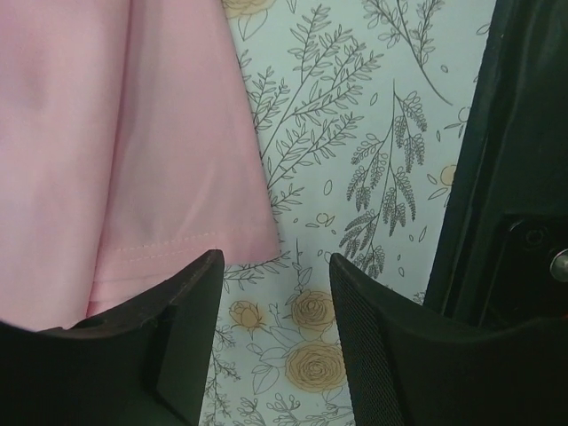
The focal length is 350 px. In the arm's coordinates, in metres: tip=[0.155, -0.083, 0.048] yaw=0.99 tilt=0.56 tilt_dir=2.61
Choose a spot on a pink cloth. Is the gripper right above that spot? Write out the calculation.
Pink cloth: at (130, 169)
Spot straight below the gripper: (277, 227)
Error right in the image ≈ -0.075 m
Error up in the image ≈ 0.031 m
Image right, in the arm's axes = (cos(yaw), sin(yaw)) = (cos(0.99), sin(0.99)) = (0.549, 0.836)
Image up, in the arm's axes = (-sin(yaw), cos(yaw)) = (-0.836, 0.549)
Move = error right · image right + error up · image up = -0.075 · (0.549, 0.836) + 0.031 · (-0.836, 0.549) = (-0.067, -0.046) m
New position = tip + move = (0.155, -0.083) + (-0.067, -0.046) = (0.088, -0.129) m
Distance to move = √((-0.067)² + (-0.046)²) = 0.081 m
Lined up (within 0.02 m)? 0.081 ≥ 0.02, so no
